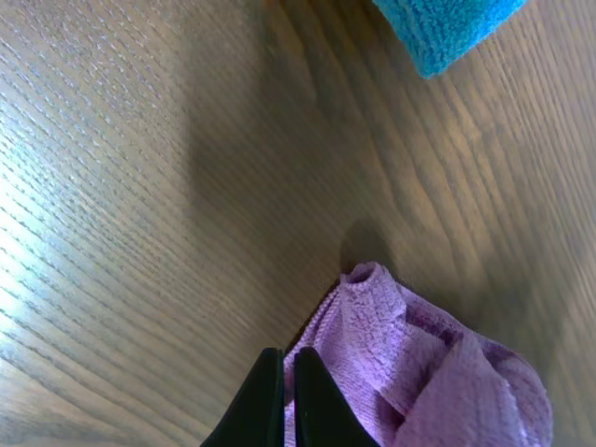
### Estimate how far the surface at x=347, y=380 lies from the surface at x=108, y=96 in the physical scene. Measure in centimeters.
~17.2cm.

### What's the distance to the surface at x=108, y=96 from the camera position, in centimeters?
~15.2cm.

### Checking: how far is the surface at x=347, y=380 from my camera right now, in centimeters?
~20.8cm.

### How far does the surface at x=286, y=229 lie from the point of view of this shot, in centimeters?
~20.3cm.

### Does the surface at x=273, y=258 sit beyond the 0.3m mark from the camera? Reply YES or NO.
NO.

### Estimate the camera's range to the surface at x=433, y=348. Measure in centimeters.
~22.1cm.

